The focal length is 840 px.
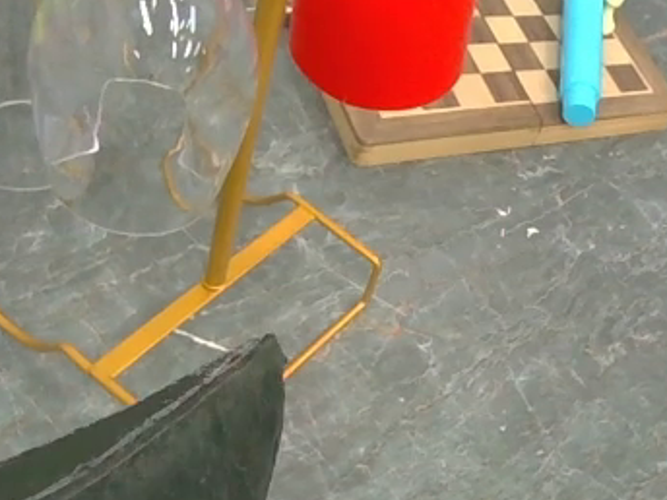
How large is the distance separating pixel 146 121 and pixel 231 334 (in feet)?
0.752

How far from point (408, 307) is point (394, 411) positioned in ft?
0.237

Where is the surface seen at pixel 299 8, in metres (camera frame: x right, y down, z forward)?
(-0.012, -0.103, 0.372)

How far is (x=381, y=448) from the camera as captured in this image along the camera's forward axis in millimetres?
475

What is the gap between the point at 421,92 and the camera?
379 millimetres

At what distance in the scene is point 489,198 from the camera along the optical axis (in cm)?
59.4

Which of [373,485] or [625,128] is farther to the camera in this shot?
[625,128]

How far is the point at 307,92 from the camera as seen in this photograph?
0.621 meters

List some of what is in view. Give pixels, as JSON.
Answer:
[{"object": "clear glass", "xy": [140, 76]}]

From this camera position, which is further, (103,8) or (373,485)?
(373,485)

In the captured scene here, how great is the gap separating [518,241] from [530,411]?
13.0cm

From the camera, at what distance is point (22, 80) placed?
1.082 ft

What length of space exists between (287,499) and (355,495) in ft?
0.115

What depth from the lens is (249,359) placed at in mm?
138

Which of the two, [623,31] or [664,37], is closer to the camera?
[623,31]

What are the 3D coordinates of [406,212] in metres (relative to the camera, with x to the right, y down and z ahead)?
(0.051, -0.025, 0.573)

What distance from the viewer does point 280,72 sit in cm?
62.8

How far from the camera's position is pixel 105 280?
511 millimetres
